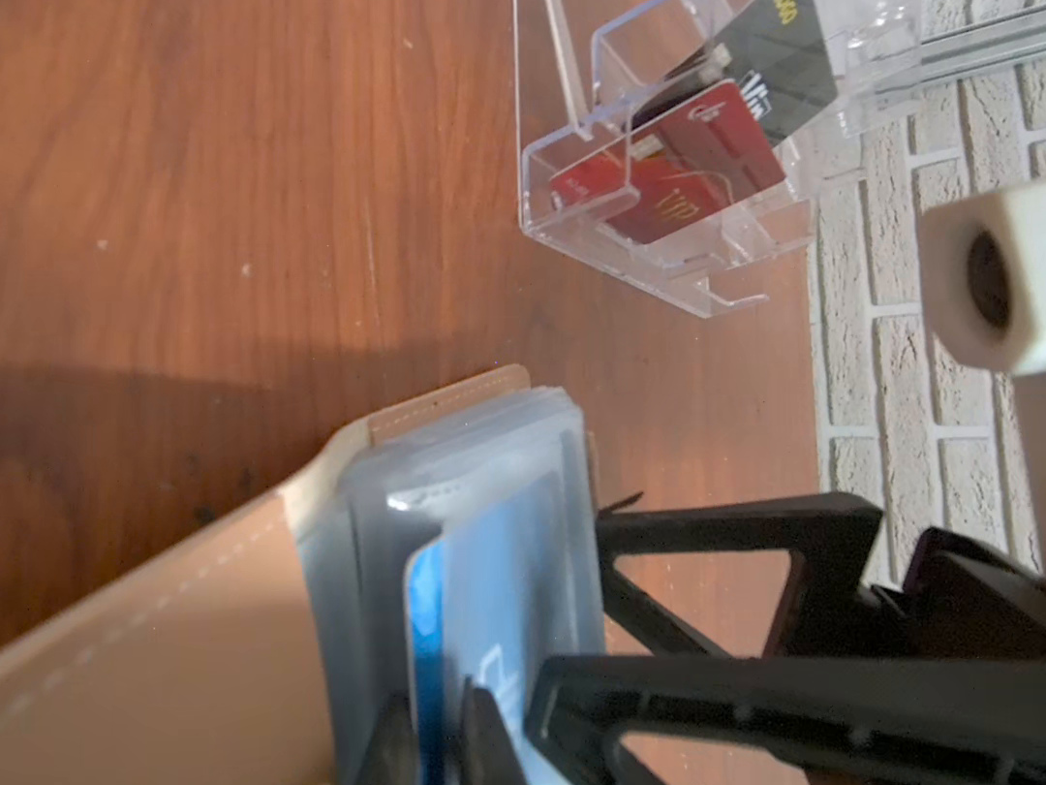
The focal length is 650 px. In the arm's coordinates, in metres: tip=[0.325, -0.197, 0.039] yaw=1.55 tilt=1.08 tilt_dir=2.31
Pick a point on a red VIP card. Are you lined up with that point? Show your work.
Red VIP card: at (705, 161)
Where the gripper would land if it went straight down: (433, 709)
Error right in the image ≈ 0.117 m
Error up in the image ≈ 0.118 m
Image right, in the arm's axes = (cos(yaw), sin(yaw)) = (cos(1.55), sin(1.55)) = (0.021, 1.000)
Image up, in the arm's axes = (-sin(yaw), cos(yaw)) = (-1.000, 0.021)
Move = error right · image right + error up · image up = 0.117 · (0.021, 1.000) + 0.118 · (-1.000, 0.021) = (-0.116, 0.119) m
Goal = tip + move = (0.325, -0.197) + (-0.116, 0.119) = (0.209, -0.078) m
Distance to move = √((-0.116)² + 0.119²) = 0.166 m
Lined up (within 0.02 m)? 0.166 ≥ 0.02, so no
